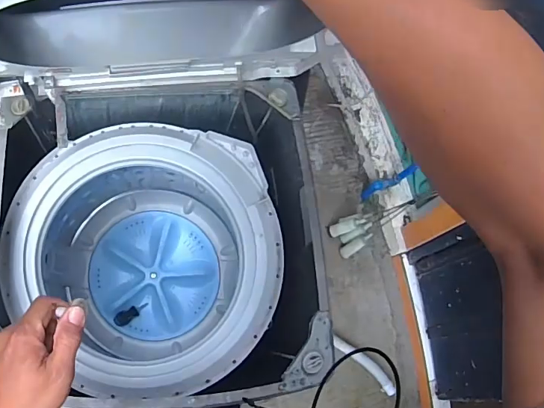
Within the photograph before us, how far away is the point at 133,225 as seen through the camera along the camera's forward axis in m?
1.183

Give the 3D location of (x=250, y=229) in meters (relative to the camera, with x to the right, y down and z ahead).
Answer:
(-0.035, 0.042, 0.768)

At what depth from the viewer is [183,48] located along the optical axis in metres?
0.628

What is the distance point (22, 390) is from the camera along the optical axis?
32.1cm

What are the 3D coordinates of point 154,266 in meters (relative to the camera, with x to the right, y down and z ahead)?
(-0.292, 0.161, 1.138)

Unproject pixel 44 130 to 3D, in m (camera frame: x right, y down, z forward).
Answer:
(-0.413, -0.135, 0.763)

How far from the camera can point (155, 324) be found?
1.095 m

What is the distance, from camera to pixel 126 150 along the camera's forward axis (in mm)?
773

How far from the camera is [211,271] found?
1.155 meters

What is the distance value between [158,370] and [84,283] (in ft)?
1.557

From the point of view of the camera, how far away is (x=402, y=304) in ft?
5.130

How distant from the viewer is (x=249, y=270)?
752 mm

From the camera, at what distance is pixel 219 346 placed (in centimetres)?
71.6
